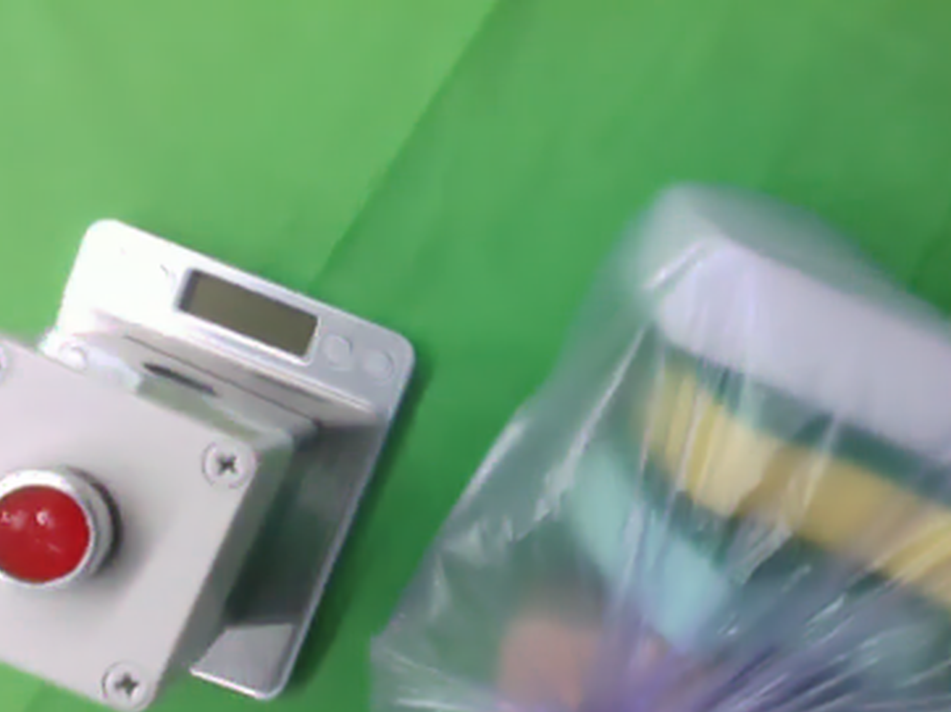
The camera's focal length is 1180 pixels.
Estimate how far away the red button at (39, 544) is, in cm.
26.8
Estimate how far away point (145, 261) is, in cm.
36.9
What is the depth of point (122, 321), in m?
0.370
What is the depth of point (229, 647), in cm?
37.9
